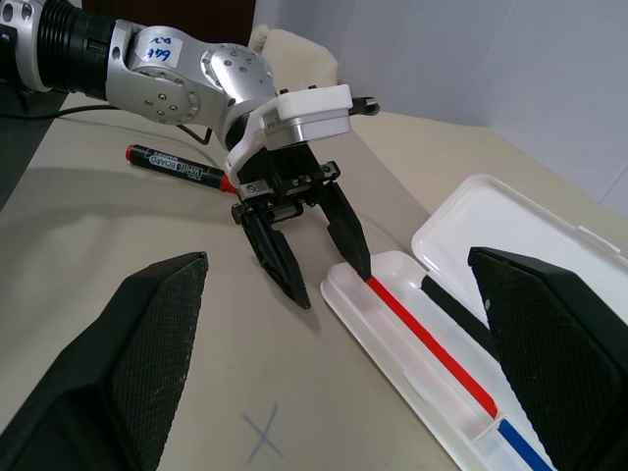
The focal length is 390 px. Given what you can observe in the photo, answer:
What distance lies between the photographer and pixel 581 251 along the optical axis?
0.887 feet

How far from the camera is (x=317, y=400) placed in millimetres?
223

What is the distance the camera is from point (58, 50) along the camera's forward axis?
254 millimetres

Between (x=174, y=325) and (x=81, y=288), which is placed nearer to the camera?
(x=174, y=325)

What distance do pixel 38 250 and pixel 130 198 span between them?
0.300 feet

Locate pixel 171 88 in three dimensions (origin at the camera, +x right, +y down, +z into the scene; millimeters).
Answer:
(-97, -104, 272)

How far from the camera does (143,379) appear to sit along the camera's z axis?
66mm

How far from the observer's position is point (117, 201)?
13.02 inches

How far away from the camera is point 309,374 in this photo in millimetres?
236

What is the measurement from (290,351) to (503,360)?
175 millimetres

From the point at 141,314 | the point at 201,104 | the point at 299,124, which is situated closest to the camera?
the point at 141,314

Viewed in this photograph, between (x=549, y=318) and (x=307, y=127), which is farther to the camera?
(x=307, y=127)

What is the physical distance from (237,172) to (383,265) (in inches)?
5.75

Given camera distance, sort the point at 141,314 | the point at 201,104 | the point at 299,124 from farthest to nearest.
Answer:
1. the point at 201,104
2. the point at 299,124
3. the point at 141,314

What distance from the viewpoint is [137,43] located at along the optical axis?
265 mm

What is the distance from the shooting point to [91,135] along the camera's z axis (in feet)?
1.338

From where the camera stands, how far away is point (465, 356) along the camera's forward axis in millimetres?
277

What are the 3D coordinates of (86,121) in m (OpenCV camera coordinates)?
(-0.248, -0.128, 0.430)

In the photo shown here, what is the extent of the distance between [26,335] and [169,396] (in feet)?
0.620

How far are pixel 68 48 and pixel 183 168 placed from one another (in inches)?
5.47

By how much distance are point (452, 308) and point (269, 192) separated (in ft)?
0.560

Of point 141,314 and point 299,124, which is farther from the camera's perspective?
point 299,124

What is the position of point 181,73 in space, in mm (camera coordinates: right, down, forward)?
(-88, -113, 266)
